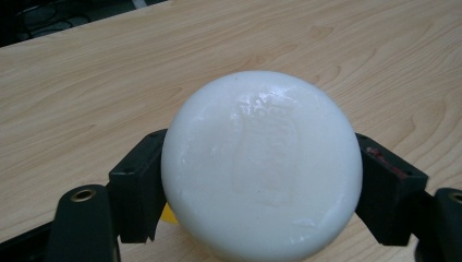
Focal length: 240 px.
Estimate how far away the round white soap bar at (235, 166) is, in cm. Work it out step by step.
Physical size ≈ 6.2 cm
Edge pixels: (161, 166), (361, 166)
Size in the image = 361 − 161 = 200 px
Distance = focal length × physical size / size in the image = 240 × 6.2 / 200 = 7.4 cm
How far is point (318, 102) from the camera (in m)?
0.078
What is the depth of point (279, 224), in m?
0.065
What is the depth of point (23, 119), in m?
0.246
